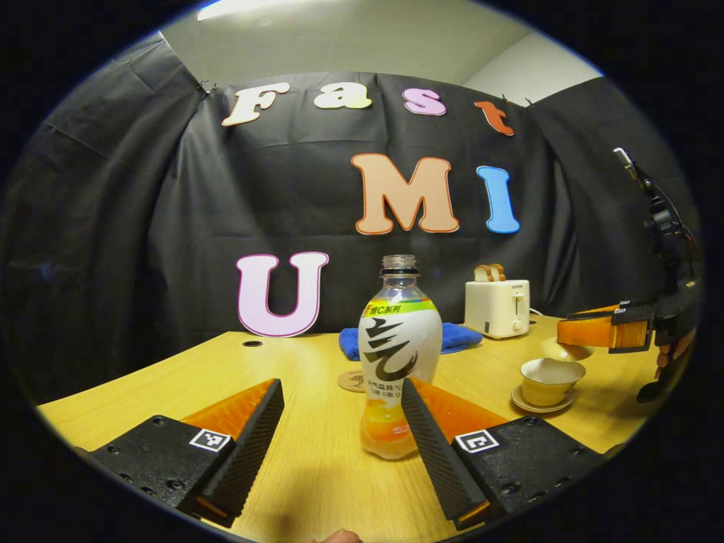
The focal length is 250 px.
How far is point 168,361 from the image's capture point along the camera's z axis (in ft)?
1.135

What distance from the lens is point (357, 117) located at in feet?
2.320

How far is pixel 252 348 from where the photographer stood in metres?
0.523

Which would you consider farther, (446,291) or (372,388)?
(446,291)

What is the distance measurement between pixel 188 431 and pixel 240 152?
2.900 ft

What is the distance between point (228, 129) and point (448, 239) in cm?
91.9

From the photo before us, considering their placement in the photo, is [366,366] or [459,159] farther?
[459,159]

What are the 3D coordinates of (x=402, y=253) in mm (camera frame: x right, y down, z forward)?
(124, -64, 729)

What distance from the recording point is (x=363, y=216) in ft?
2.340

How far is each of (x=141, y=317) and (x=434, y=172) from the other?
1203 mm

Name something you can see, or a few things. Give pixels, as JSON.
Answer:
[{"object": "lid", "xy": [560, 349]}]

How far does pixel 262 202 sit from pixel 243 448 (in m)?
0.744

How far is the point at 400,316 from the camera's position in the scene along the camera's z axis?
0.153 metres

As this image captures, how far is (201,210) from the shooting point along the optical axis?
647 millimetres

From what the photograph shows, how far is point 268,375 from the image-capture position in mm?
353

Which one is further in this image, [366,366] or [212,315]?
[212,315]

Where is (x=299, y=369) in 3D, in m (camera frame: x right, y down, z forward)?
(-0.112, 0.204, 0.399)

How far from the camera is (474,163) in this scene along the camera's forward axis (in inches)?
29.91
